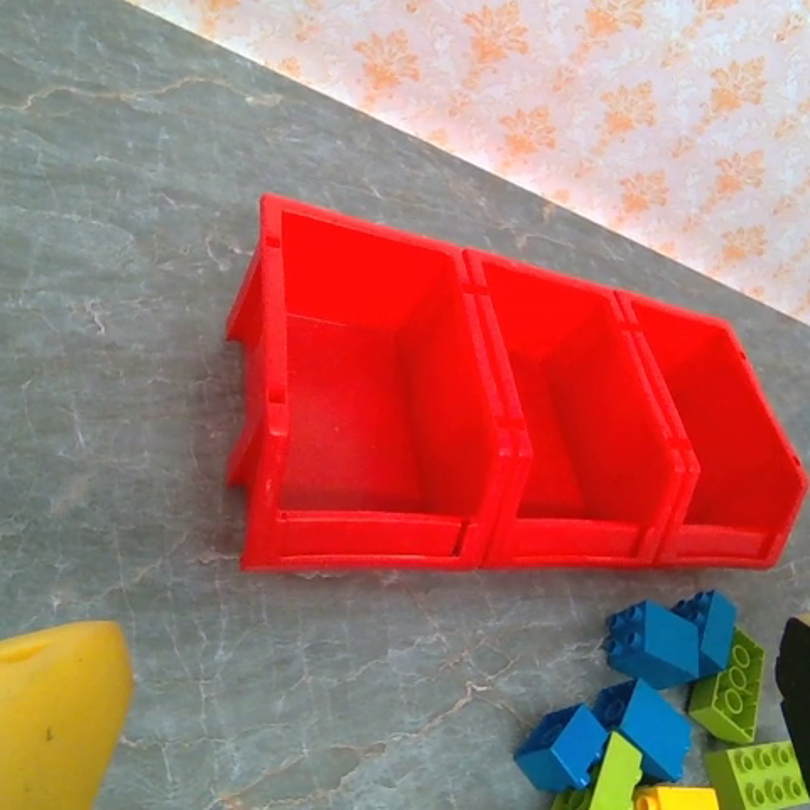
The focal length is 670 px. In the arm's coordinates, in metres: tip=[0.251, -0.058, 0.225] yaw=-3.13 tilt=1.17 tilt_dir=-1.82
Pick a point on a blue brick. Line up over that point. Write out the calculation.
Blue brick: pixel (653, 645)
Where the gripper would land: (161, 808)
Error right in the image ≈ 0.233 m
Error up in the image ≈ 0.085 m
Image right, in the arm's axes = (cos(yaw), sin(yaw)) = (cos(-3.13), sin(-3.13)) = (-1.000, -0.012)
Image up, in the arm's axes = (-sin(yaw), cos(yaw)) = (0.012, -1.000)
Move = error right × image right + error up × image up = 0.233 × (-1.000, -0.012) + 0.085 × (0.012, -1.000) = (-0.232, -0.088) m
New position = tip + move = (0.251, -0.058) + (-0.232, -0.088) = (0.019, -0.146) m
Distance to move = √((-0.232)² + (-0.088)²) = 0.248 m
Lined up already (within 0.02 m)? 0.248 ≥ 0.02, so no
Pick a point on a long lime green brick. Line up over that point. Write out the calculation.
Long lime green brick: pixel (724, 701)
Where the gripper would land: (161, 808)
Error right in the image ≈ 0.291 m
Error up in the image ≈ 0.065 m
Image right, in the arm's axes = (cos(yaw), sin(yaw)) = (cos(-3.13), sin(-3.13)) = (-1.000, -0.012)
Image up, in the arm's axes = (-sin(yaw), cos(yaw)) = (0.012, -1.000)
Move = error right × image right + error up × image up = 0.291 × (-1.000, -0.012) + 0.065 × (0.012, -1.000) = (-0.290, -0.068) m
New position = tip + move = (0.251, -0.058) + (-0.290, -0.068) = (-0.039, -0.126) m
Distance to move = √((-0.290)² + (-0.068)²) = 0.298 m
Lined up already (within 0.02 m)? 0.298 ≥ 0.02, so no
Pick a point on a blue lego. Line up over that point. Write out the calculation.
Blue lego: pixel (630, 707)
Where the gripper would land: (161, 808)
Error right in the image ≈ 0.210 m
Error up in the image ≈ 0.052 m
Image right, in the arm's axes = (cos(yaw), sin(yaw)) = (cos(-3.13), sin(-3.13)) = (-1.000, -0.012)
Image up, in the arm's axes = (-sin(yaw), cos(yaw)) = (0.012, -1.000)
Move = error right × image right + error up × image up = 0.210 × (-1.000, -0.012) + 0.052 × (0.012, -1.000) = (-0.209, -0.055) m
New position = tip + move = (0.251, -0.058) + (-0.209, -0.055) = (0.042, -0.113) m
Distance to move = √((-0.209)² + (-0.055)²) = 0.216 m
Lined up already (within 0.02 m)? 0.216 ≥ 0.02, so no
